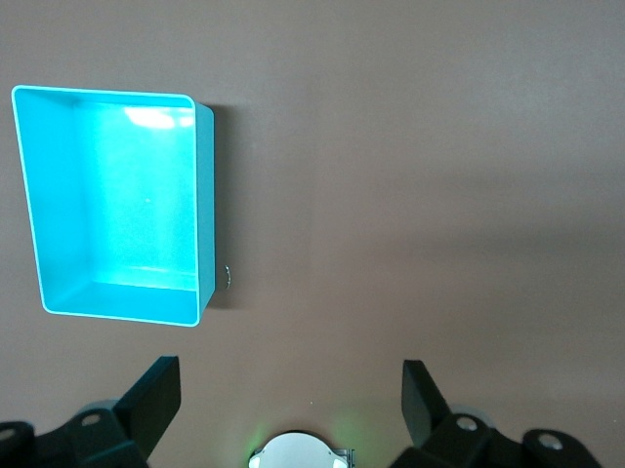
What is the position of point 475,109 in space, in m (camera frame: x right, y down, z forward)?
(0.230, -0.186, 0.543)

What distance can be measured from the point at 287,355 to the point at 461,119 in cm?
47.7

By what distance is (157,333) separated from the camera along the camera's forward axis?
673 mm

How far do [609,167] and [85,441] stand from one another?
0.690 m

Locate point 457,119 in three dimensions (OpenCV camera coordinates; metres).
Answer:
(0.206, -0.173, 0.548)

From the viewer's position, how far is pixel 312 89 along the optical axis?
1.802ft

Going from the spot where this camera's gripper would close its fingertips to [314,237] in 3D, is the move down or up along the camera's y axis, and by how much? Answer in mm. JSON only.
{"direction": "up", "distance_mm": 63}

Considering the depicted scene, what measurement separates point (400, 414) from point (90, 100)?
732 mm

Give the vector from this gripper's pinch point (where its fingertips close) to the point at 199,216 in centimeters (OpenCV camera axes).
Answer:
(-15.5, -9.3, 37.7)

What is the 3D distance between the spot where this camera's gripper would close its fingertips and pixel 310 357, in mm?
525

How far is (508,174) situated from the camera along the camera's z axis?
1.852ft

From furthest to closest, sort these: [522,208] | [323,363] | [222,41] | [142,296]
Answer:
[323,363], [142,296], [522,208], [222,41]

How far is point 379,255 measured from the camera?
61.0 centimetres

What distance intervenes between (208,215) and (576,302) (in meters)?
0.607

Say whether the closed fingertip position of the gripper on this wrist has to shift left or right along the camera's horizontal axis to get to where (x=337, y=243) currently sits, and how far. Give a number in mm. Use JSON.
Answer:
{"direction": "right", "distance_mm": 45}

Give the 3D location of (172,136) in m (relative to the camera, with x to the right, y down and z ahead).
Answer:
(-0.220, -0.157, 0.579)

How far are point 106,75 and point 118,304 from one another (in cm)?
34.8

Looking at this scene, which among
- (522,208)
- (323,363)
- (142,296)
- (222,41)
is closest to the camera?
(222,41)

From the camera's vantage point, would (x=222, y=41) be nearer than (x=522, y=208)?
Yes

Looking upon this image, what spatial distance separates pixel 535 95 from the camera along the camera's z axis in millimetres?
533

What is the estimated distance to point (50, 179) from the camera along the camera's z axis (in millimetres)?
564

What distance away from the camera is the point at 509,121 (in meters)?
0.545

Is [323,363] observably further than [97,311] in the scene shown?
Yes

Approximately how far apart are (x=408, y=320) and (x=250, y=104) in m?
0.428

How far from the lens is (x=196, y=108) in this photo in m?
0.493

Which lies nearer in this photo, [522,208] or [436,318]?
[522,208]

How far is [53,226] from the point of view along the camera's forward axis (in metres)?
0.572
